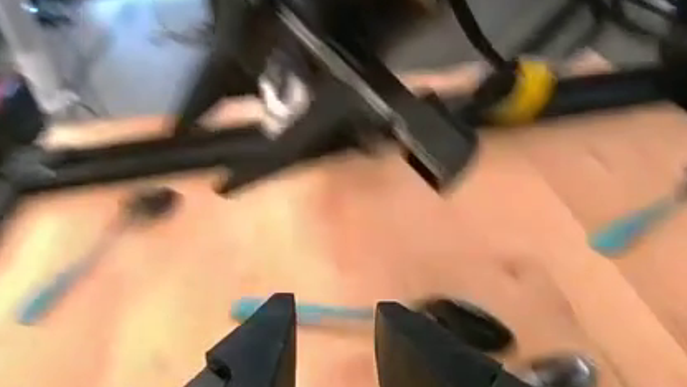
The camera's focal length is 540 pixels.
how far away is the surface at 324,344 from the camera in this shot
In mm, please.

Roughly 361 mm.

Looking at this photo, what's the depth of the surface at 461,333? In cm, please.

Roughly 35.3 cm.

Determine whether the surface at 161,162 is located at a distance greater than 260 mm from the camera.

Yes.

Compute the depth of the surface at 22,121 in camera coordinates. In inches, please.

Roughly 85.3 in.

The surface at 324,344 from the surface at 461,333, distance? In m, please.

Roughly 0.091 m.

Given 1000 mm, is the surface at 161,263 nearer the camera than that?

Yes.

